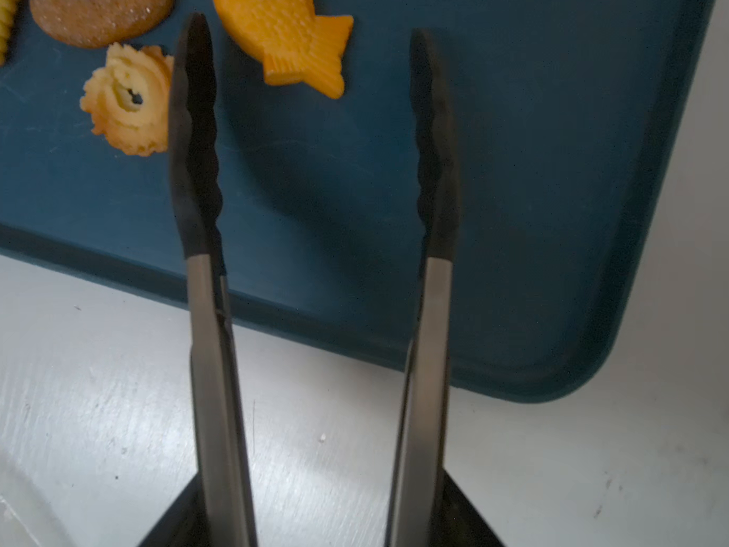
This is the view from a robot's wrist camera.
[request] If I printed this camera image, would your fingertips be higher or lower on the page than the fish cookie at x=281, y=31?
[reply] lower
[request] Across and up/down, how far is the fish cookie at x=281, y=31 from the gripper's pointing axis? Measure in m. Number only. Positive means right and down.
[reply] [-0.014, -0.109]
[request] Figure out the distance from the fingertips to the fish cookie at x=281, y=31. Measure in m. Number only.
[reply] 0.148
